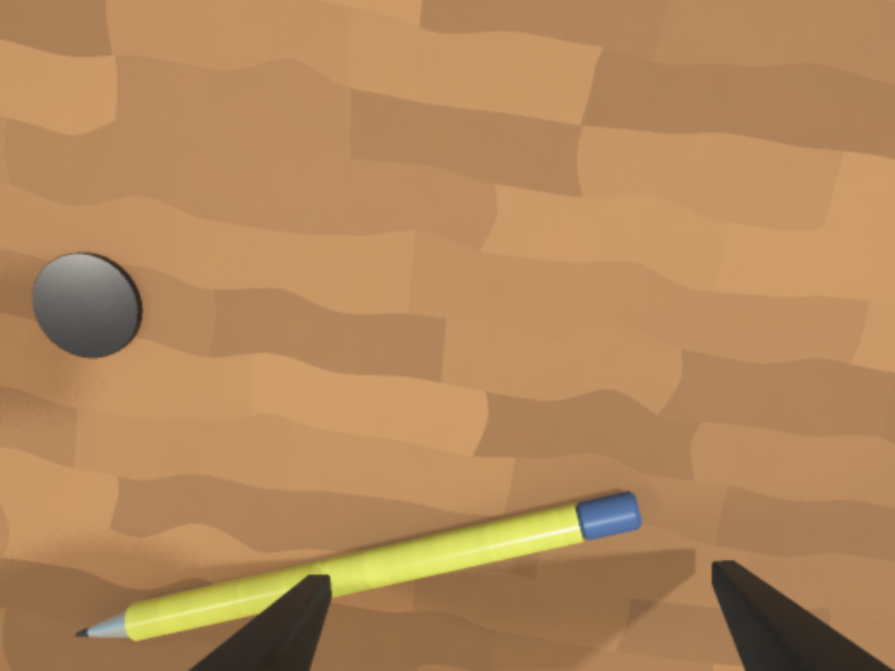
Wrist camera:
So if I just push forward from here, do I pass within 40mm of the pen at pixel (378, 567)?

Yes.

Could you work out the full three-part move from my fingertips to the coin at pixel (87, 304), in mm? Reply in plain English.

About 85mm to the left, 54mm up and 8mm forward.

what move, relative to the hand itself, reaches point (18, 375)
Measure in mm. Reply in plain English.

Estimate: 102mm to the left, 39mm up and 11mm forward.

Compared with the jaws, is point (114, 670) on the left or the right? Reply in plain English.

I'd say left.

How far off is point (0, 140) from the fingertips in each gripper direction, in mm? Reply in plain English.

The fingertips need to go 98mm to the left, 85mm up and 9mm forward.

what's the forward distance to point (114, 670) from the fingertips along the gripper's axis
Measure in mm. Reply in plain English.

Around 12mm to go.

